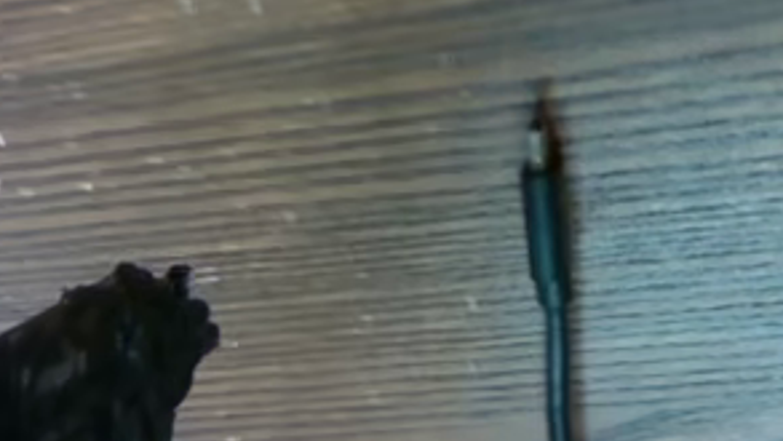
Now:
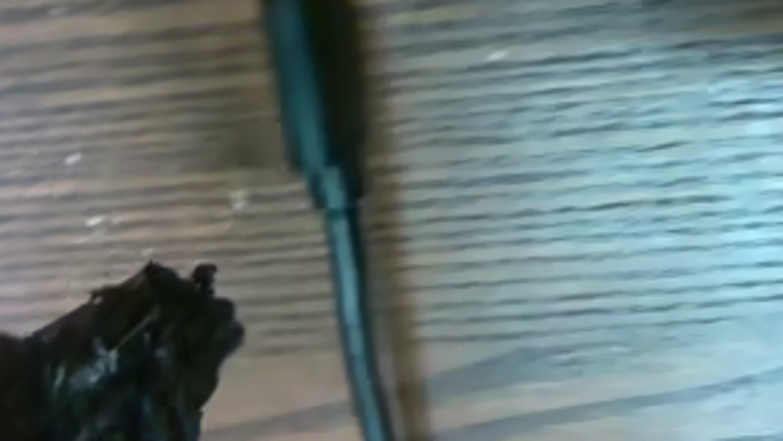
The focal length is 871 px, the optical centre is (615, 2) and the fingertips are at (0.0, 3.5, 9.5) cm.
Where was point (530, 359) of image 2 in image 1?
[665, 419]
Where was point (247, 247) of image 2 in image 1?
[473, 336]
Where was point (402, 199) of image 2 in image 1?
[583, 303]
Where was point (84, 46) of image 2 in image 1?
[380, 200]
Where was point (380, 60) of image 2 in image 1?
[579, 209]
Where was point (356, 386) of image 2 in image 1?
[553, 422]
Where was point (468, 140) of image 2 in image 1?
[632, 261]
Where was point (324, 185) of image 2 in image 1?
[548, 292]
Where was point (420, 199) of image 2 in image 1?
[595, 302]
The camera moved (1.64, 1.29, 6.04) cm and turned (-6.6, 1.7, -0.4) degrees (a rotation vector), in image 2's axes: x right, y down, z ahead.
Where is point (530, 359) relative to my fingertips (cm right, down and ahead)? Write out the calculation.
In image 1: (665, 419)
Lens distortion: small
With the camera's turn undone = (665, 419) rotated by (6.6, -1.7, 0.4) degrees = (635, 301)
Disparity in x = 635 - 530 = 105 px
Pixels from centre = 635 - 615 = 20 px
Depth = (focal length · move right - pixels from centre · move ahead) / disparity = (871 · 1.64 - 20 · 6.04) / 105 = (1428.44 - 120.8) / 105 = 1307.64 / 105 = 12.5 cm
Right of the camera = (x - centre x) · depth / focal length = (530 - 615) · 12.5 / 871 = -1.2 cm
Down from the camera = (y - centre y) · depth / focal length = (359 - 2) · 12.5 / 871 = 5.1 cm
From the fingertips = (right, down, depth) - fingertips = (-1.2, 5.1, 12.5) - (0.0, 3.5, 9.5) = (-1.2, 1.6, 3.0) cm
Is that point where the fingertips would close? no
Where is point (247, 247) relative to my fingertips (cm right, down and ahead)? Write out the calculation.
In image 1: (473, 336)
Lens distortion: small
With the camera's turn undone = (473, 336) rotated by (6.6, -1.7, 0.4) degrees = (450, 226)
Disparity in x = 450 - 247 = 203 px
Pixels from centre = 450 - 615 = -165 px
Depth = (focal length · move right - pixels from centre · move ahead) / disparity = (871 · 1.64 - (-165) · 6.04) / 203 = (1428.44 - (-996.6)) / 203 = 2425.04 / 203 = 11.9 cm
Right of the camera = (x - centre x) · depth / focal length = (247 - 615) · 11.9 / 871 = -5.0 cm
Down from the camera = (y - centre y) · depth / focal length = (247 - 2) · 11.9 / 871 = 3.3 cm
From the fingertips = (right, down, depth) - fingertips = (-5.0, 3.3, 11.9) - (0.0, 3.5, 9.5) = (-5.0, -0.2, 2.4) cm
Is that point where the fingertips would close? no
